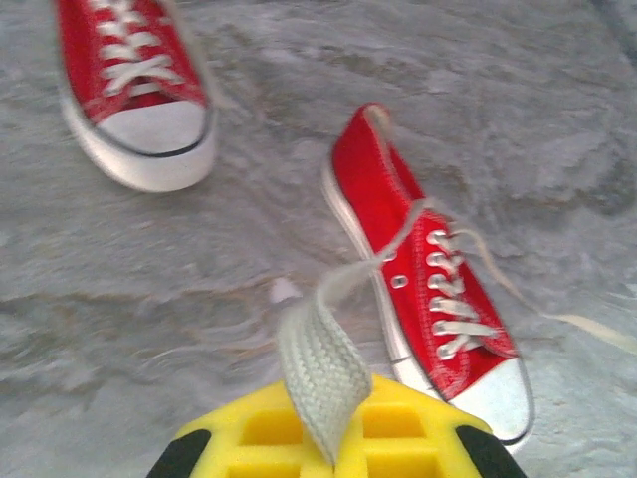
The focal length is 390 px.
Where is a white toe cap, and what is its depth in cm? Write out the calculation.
Location: (499, 398)
Opposite edges: (482, 378), (525, 434)
Span in the image = √((525 − 482)² + (434 − 378)²) = 71 px
True span ≈ 4.3 cm
Distance from the camera = focal length × true span / span in the image = 390 × 4.3 / 71 = 23.6 cm
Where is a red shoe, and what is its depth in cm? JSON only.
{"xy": [450, 344], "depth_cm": 25.2}
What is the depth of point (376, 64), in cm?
39.2
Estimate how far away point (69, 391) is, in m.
0.22
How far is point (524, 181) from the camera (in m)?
0.39
